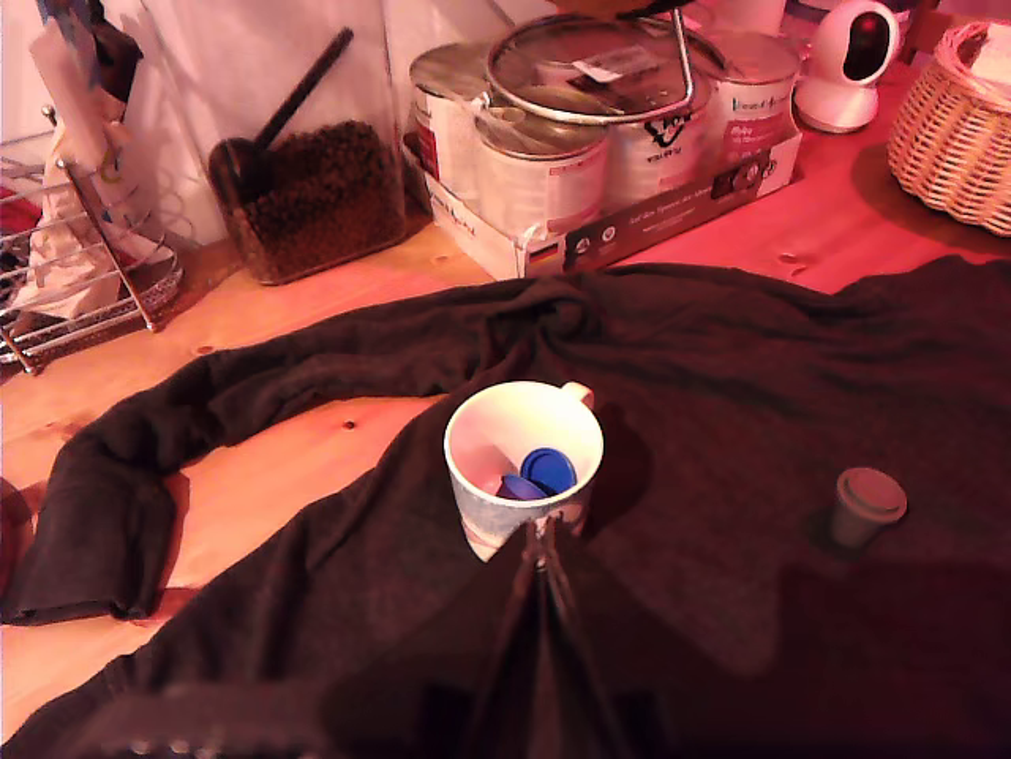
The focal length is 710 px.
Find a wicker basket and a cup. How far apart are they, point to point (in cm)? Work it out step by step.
Wicker basket: pixel (950, 143), depth ~ 58.8 cm
Cup: pixel (511, 419), depth ~ 41.1 cm
Difference in the image plane ~ 42.2 cm
Depth difference = 58.8 - 41.1 = 17.7 cm
Total distance = sqrt(difference in the image plane**2 + depth difference**2) = sqrt(42.2**2 + 17.7**2) = 45.8 cm
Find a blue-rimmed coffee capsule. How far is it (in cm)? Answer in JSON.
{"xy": [545, 467], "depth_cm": 42.0}
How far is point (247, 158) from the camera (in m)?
0.52
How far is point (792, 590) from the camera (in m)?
0.40
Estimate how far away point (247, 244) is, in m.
0.55
